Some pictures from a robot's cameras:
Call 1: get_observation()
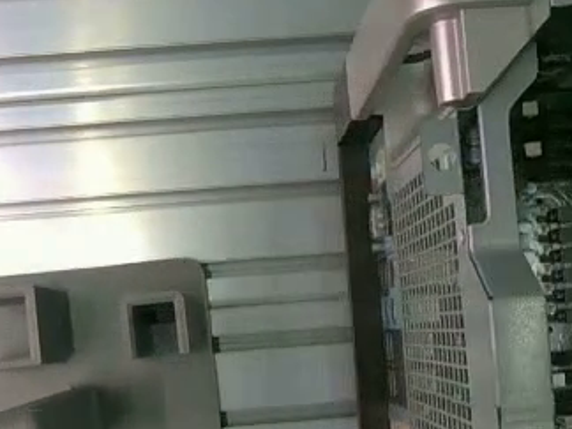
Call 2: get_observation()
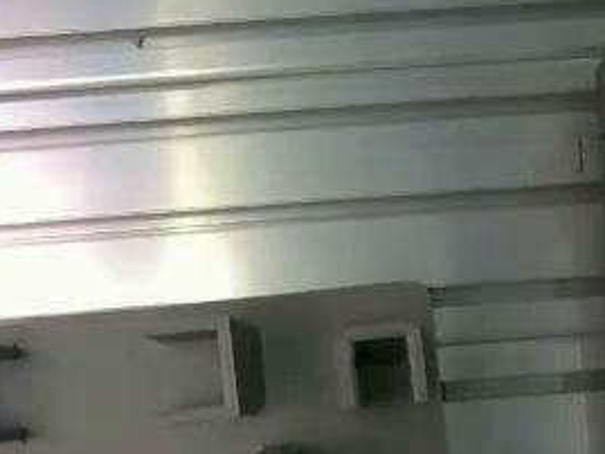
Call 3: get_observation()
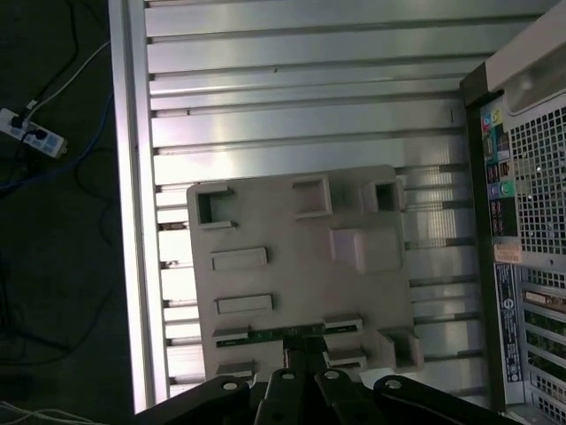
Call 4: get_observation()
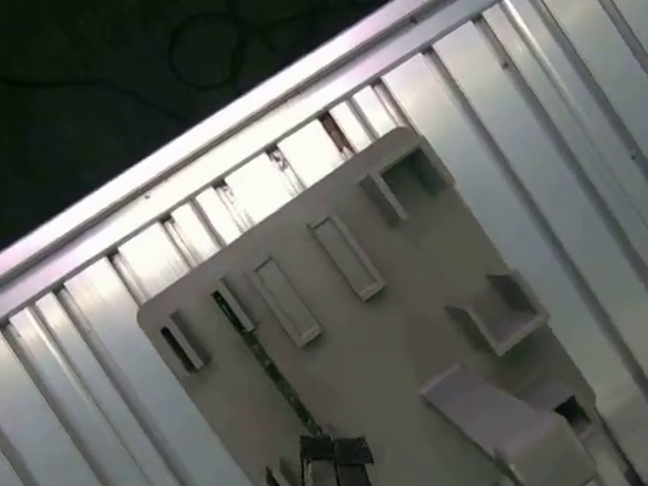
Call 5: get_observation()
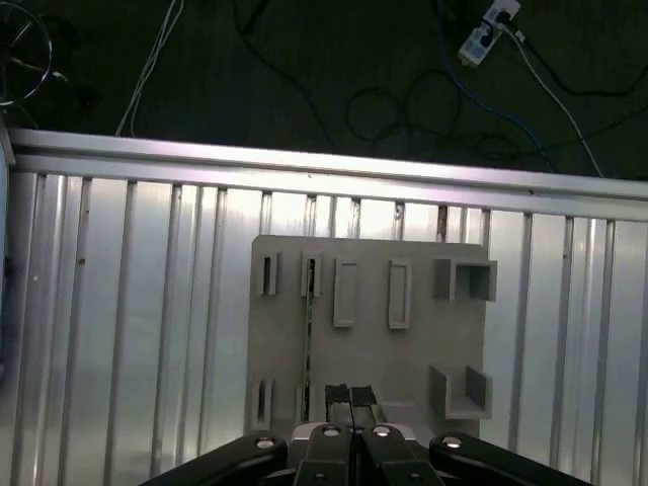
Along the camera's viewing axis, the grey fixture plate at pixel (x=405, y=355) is 13.8 in out.
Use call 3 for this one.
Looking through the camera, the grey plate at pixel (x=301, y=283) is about 14.0 in away.
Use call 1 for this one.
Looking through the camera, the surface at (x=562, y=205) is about 14.4 in away.
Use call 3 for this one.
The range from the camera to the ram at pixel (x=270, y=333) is 13.8 in.
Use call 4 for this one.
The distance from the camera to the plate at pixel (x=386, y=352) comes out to 13.9 in.
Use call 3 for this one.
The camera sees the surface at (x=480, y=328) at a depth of 14.5 in.
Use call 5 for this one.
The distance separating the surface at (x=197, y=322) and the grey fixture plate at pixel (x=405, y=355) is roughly 7.3 in.
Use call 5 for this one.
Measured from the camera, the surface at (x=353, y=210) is 14.3 in away.
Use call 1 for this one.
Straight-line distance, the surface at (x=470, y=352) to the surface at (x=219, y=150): 7.9 in.
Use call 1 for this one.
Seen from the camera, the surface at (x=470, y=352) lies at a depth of 8.8 in.
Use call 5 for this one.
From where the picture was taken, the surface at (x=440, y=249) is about 14.0 in away.
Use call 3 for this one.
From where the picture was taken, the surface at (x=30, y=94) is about 47.0 in away.
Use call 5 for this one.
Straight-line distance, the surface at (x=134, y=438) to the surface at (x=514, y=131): 49.7 in.
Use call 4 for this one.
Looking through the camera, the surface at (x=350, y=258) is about 13.6 in away.
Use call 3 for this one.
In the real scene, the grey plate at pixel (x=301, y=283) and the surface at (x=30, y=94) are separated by 51.9 in, point to point.
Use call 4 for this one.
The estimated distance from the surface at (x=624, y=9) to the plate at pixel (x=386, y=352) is 10.8 in.
